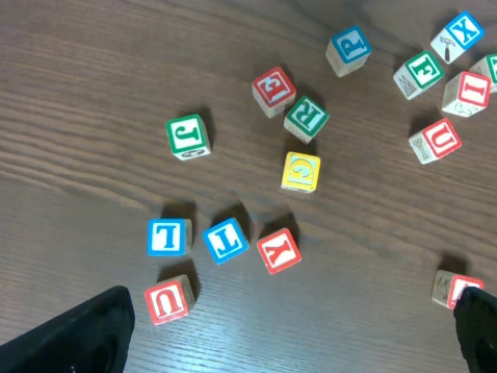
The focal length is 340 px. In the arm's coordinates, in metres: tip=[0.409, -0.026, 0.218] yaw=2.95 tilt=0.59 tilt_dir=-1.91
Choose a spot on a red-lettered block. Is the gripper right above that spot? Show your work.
Red-lettered block: pixel (279, 249)
Going straight down, the gripper lands at: (266, 255)
Gap right in the picture ≈ 0.010 m
Gap up in the picture ≈ 0.006 m
Picture right, in the arm's axes = (cos(yaw), sin(yaw)) = (cos(2.95), sin(2.95)) = (-0.982, 0.190)
Picture up, in the arm's axes = (-sin(yaw), cos(yaw)) = (-0.190, -0.982)
Move = gap right × picture right + gap up × picture up = 0.010 × (-0.982, 0.190) + 0.006 × (-0.190, -0.982) = (-0.011, -0.004) m
Target = tip + move = (0.409, -0.026) + (-0.011, -0.004) = (0.398, -0.030) m
Length of the move = √((-0.011)² + (-0.004)²) = 0.012 m
Lined up (within 0.02 m)? 0.012 < 0.02, so yes
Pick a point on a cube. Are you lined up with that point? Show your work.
Cube: pixel (419, 73)
Going straight down, the gripper lands at: (266, 255)
Gap right in the picture ≈ 0.137 m
Gap up in the picture ≈ 0.166 m
Picture right, in the arm's axes = (cos(yaw), sin(yaw)) = (cos(2.95), sin(2.95)) = (-0.982, 0.190)
Picture up, in the arm's axes = (-sin(yaw), cos(yaw)) = (-0.190, -0.982)
Move = gap right × picture right + gap up × picture up = 0.137 × (-0.982, 0.190) + 0.166 × (-0.190, -0.982) = (-0.166, -0.137) m
Target = tip + move = (0.409, -0.026) + (-0.166, -0.137) = (0.243, -0.163) m
Length of the move = √((-0.166)² + (-0.137)²) = 0.215 m
Lined up (within 0.02 m)? 0.215 ≥ 0.02, so no
